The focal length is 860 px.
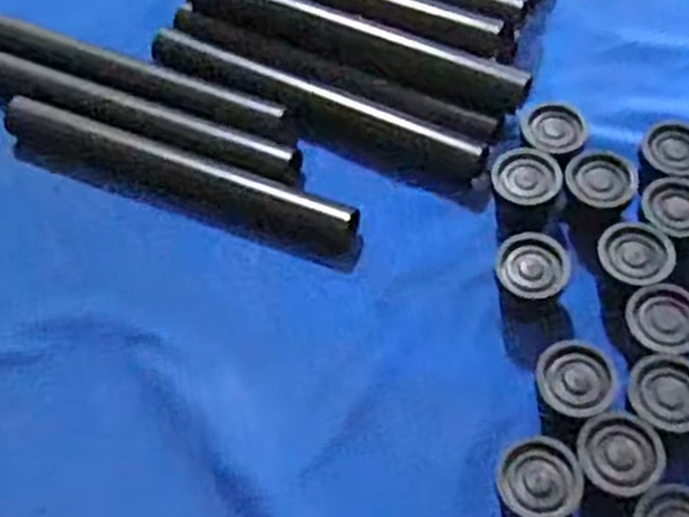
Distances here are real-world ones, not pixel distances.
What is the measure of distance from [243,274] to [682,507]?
0.765 feet

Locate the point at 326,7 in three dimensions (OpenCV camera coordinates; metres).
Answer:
(-0.011, -0.152, 0.510)

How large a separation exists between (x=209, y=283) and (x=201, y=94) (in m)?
0.121

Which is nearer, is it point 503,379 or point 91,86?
point 503,379

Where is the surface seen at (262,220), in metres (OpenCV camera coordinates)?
(-0.044, -0.021, 0.463)

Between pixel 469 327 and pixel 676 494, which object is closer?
pixel 676 494

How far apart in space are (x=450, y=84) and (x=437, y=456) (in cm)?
20.4

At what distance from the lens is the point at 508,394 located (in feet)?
1.365

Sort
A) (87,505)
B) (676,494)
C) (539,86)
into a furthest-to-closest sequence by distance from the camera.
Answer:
(539,86)
(87,505)
(676,494)

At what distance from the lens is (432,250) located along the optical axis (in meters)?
0.455

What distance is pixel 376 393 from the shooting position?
422 millimetres

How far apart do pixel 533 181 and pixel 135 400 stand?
229 mm

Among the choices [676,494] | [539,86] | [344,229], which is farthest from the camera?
[539,86]

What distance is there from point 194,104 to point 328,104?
0.079 meters

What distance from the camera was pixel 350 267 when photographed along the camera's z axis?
17.92 inches

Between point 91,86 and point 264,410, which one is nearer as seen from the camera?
point 264,410

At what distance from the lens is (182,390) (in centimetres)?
42.8

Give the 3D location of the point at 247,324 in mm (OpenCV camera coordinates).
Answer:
(-49, 33, 442)

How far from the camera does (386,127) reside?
485mm

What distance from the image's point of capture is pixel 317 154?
1.594 ft

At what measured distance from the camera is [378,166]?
18.90 inches

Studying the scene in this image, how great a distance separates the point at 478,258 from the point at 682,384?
11.8cm

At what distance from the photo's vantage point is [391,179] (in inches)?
18.76
